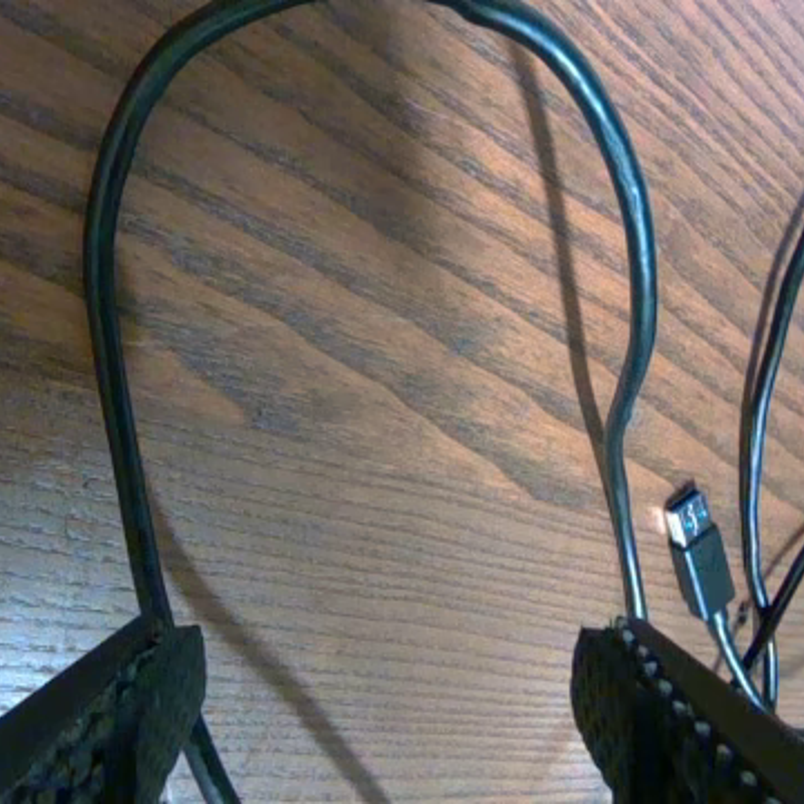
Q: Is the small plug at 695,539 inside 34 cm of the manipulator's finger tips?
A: Yes
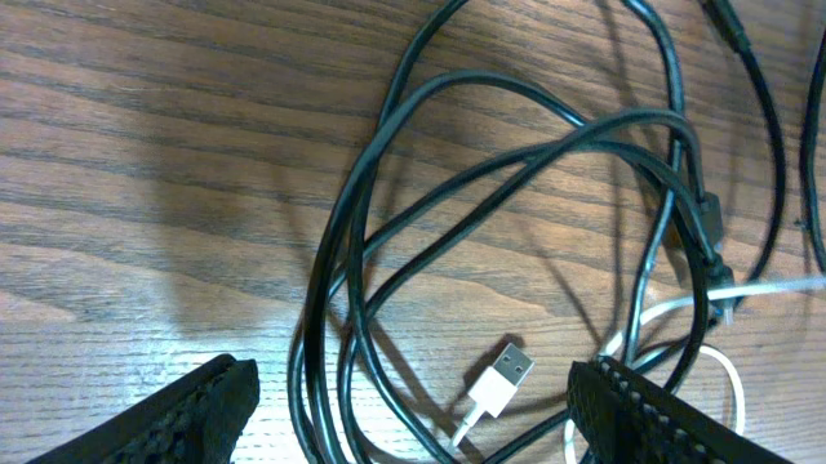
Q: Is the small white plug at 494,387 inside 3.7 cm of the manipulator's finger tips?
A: No
